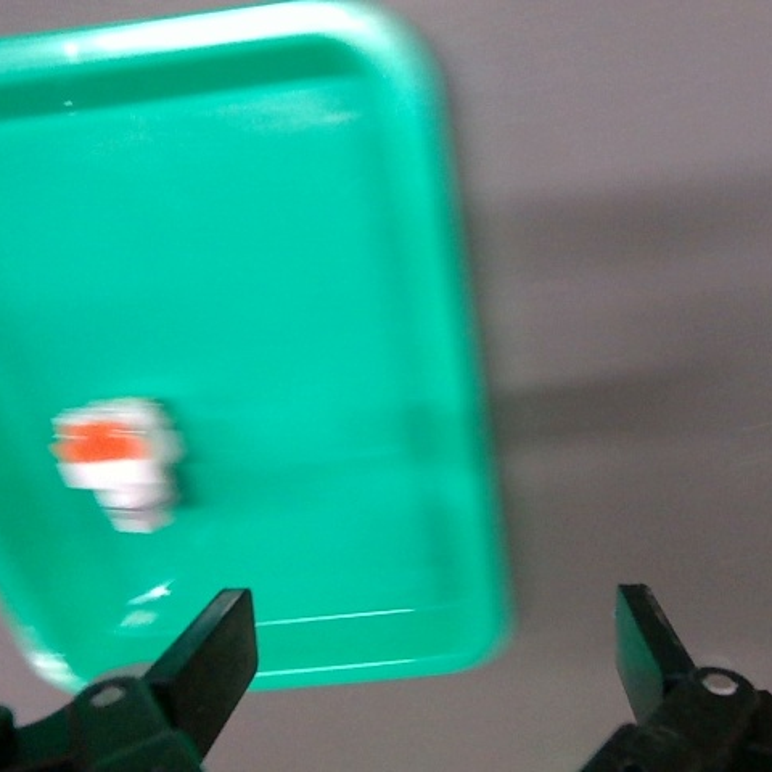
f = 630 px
forward gap from fingertips along the gripper's pointing direction to the green tray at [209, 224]: 12.2 cm.
claw alignment to the green tray: 10.8 cm to the left and 12.7 cm up.
